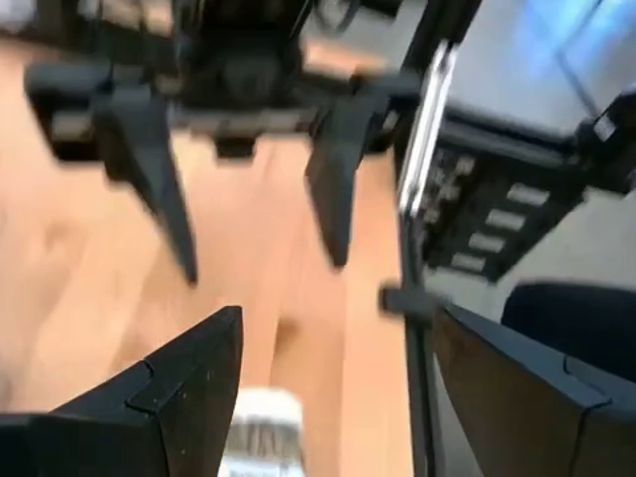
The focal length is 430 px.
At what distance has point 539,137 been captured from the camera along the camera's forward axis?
0.51m

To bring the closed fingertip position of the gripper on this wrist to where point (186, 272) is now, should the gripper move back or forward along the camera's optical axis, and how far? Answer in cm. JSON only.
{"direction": "forward", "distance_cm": 6.1}

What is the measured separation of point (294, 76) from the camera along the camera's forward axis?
0.21 meters

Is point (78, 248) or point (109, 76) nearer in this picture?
point (109, 76)

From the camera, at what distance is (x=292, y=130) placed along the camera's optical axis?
8.94 inches

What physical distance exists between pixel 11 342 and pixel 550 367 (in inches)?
10.85

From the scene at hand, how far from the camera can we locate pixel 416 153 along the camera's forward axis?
1.318 feet

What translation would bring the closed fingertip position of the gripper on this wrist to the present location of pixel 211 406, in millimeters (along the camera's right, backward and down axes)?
(-24, 31, 11)

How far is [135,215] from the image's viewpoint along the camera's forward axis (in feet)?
1.05

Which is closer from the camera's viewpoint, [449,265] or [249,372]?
[249,372]

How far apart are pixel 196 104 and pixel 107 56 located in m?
0.29

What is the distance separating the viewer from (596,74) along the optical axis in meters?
3.13

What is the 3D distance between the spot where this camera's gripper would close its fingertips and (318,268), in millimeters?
221

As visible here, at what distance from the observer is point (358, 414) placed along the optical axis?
0.867 ft

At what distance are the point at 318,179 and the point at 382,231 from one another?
16.8cm

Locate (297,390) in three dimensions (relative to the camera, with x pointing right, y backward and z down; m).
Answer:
(-0.013, -0.264, 0.094)

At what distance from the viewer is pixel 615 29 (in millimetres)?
3862

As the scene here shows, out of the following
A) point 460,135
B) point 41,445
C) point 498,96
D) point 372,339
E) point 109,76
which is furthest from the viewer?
point 498,96

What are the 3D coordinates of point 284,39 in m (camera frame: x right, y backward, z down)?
(-0.017, -0.207, -0.097)

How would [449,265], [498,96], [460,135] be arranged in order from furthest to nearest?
[498,96]
[449,265]
[460,135]

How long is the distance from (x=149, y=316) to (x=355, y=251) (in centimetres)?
16.6

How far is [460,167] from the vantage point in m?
0.49

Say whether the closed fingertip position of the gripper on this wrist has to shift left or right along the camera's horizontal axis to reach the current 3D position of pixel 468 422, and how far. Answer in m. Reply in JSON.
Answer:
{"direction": "right", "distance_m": 0.027}

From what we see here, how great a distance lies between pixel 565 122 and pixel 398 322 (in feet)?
8.96

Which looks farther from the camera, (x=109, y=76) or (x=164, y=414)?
(x=109, y=76)

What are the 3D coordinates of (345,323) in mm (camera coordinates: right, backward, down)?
(19, -304, 60)

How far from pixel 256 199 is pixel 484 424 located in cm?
30.0
